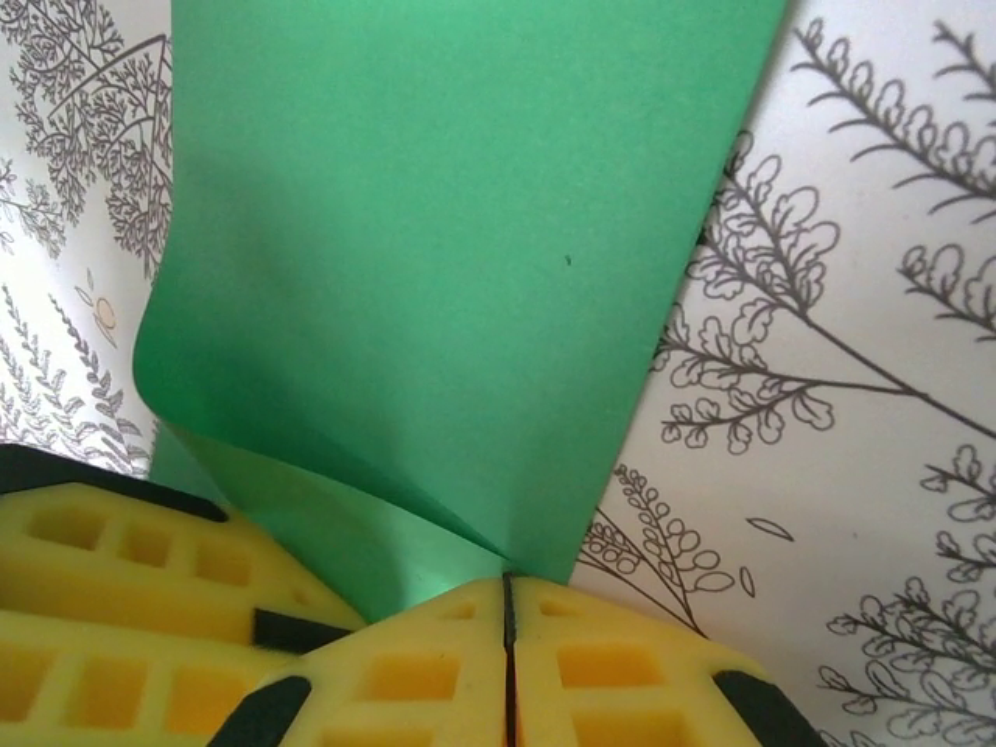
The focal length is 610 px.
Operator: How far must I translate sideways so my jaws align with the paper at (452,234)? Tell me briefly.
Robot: 0.8 centimetres to the left, approximately.
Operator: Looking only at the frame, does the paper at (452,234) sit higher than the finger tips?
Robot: Yes.
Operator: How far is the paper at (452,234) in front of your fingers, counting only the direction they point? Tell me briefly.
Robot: 1.1 centimetres ahead.
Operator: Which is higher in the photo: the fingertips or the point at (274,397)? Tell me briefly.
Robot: The point at (274,397) is higher in the photo.
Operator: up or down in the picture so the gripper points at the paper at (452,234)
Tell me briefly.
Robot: Move the hand up.
